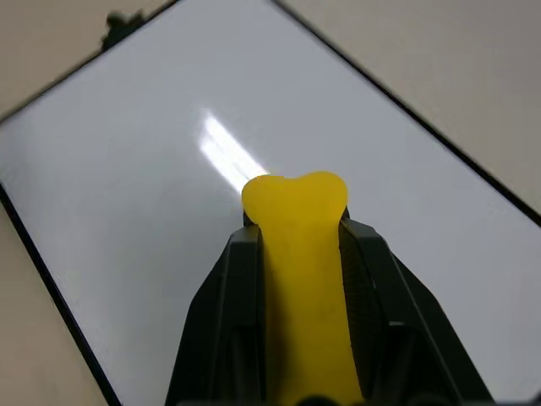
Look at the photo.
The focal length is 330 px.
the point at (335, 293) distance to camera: 0.092 m
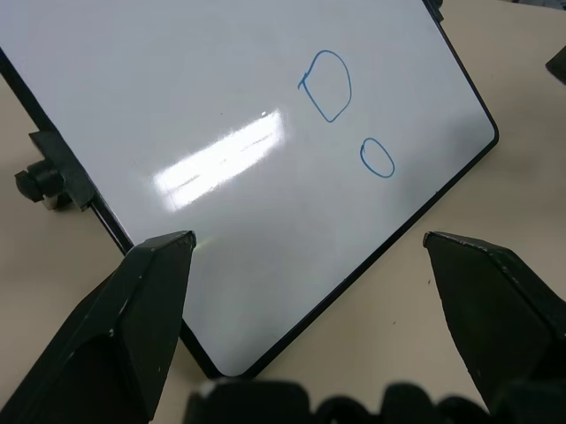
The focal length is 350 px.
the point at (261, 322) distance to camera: 0.163 m
